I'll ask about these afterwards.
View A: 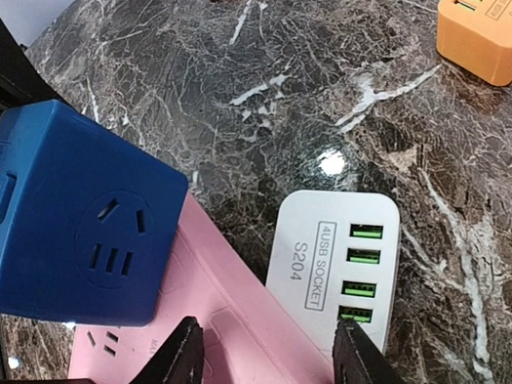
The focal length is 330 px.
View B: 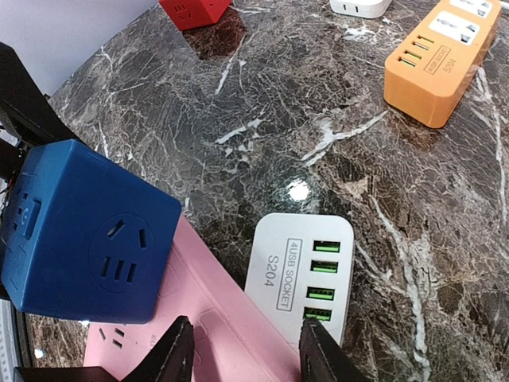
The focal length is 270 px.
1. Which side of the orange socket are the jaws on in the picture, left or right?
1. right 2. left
2. left
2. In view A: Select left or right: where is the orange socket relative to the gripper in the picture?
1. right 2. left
1. right
